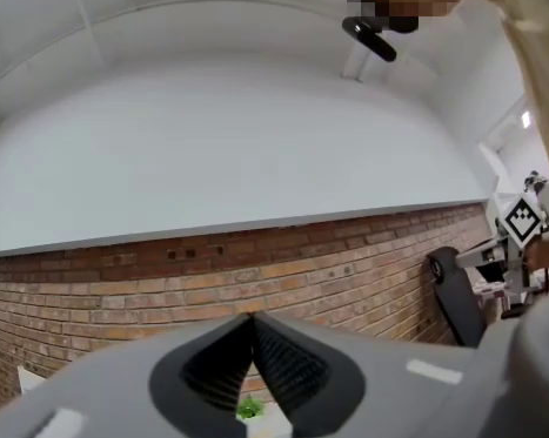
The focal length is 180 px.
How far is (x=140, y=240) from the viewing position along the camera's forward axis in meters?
0.51

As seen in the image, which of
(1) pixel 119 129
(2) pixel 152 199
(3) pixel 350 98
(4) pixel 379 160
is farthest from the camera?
(3) pixel 350 98

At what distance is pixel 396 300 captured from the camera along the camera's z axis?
750 millimetres

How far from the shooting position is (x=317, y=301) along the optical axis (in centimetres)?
66.5

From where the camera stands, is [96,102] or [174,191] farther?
[96,102]

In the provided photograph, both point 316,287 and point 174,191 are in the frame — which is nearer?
point 174,191

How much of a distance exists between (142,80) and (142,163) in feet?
2.61

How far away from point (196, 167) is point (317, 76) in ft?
4.16

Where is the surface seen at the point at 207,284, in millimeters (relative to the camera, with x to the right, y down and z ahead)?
(-242, 245, 590)

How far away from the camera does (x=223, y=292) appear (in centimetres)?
59.3

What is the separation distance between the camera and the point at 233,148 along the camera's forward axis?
68.7 centimetres

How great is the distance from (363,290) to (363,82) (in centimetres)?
179.3

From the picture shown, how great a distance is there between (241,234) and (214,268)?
0.575 ft

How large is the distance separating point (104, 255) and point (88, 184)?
1.004 ft

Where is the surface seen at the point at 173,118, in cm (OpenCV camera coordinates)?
(-46.3, -49.6, 69.0)

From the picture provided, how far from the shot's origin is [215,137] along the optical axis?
690mm

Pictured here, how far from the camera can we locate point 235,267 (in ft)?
2.11

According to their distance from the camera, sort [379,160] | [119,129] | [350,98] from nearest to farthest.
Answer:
[119,129], [379,160], [350,98]

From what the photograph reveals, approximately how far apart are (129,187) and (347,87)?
1645 mm

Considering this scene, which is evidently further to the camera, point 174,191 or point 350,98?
point 350,98

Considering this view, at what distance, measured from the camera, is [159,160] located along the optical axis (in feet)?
1.92

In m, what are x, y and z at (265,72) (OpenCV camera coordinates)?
(-0.027, -1.031, 1.042)

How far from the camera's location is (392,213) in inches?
34.14
